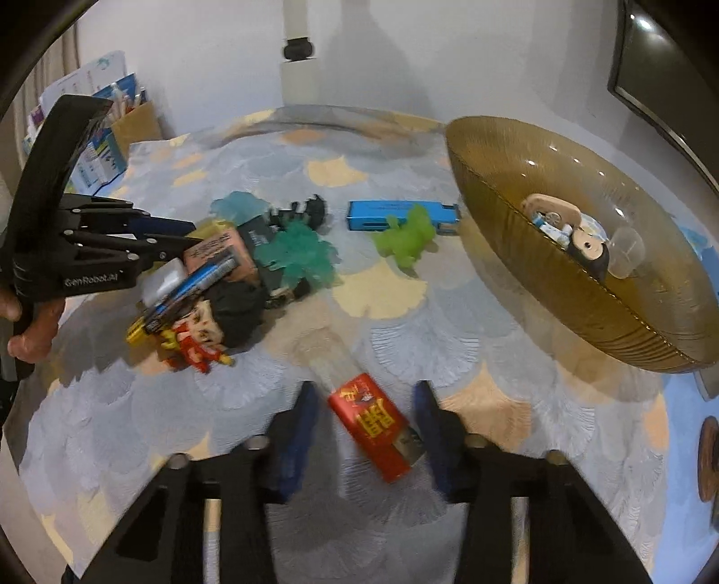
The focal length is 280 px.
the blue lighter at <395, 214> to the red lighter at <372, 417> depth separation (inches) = 2.8
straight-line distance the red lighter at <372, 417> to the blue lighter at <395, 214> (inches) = 5.2
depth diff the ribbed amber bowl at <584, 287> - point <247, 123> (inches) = -7.1
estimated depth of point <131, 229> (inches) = 5.0
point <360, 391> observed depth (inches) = 4.5
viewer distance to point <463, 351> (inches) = 5.2
